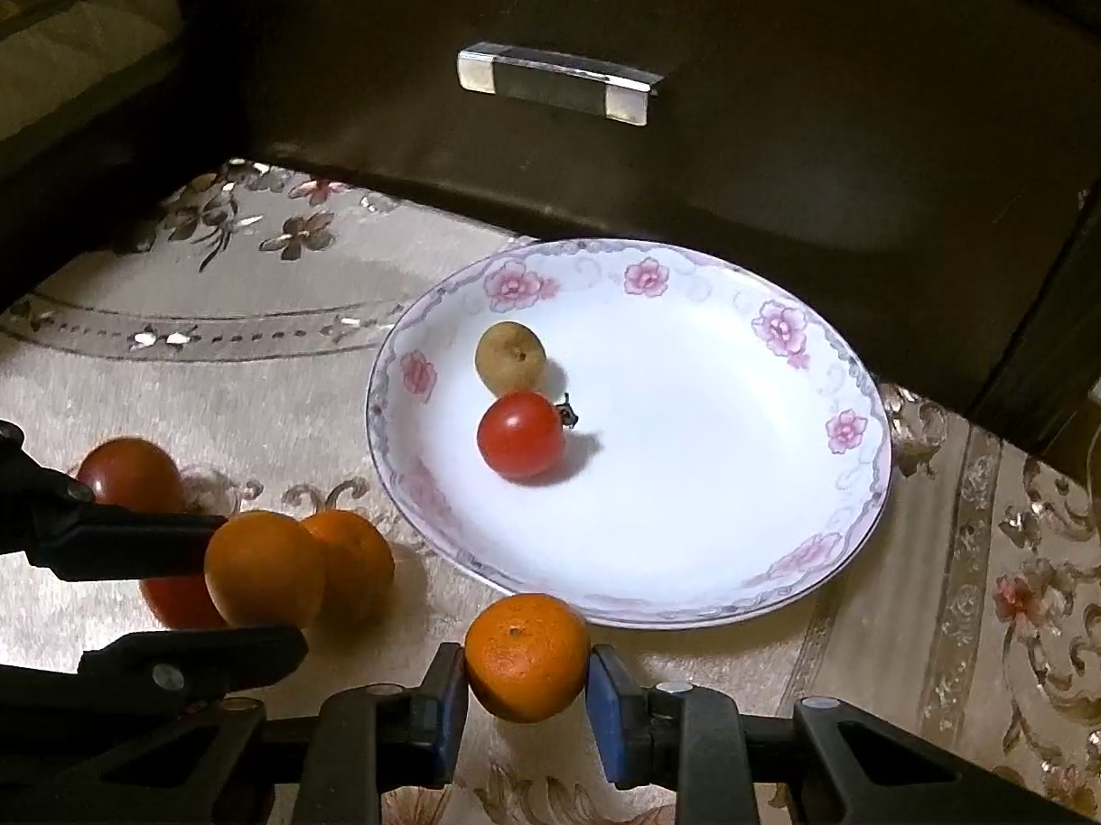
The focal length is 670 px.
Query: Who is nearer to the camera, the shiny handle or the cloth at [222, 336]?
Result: the shiny handle
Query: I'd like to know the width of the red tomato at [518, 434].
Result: 28 mm
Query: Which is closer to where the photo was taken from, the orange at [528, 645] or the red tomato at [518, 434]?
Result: the orange
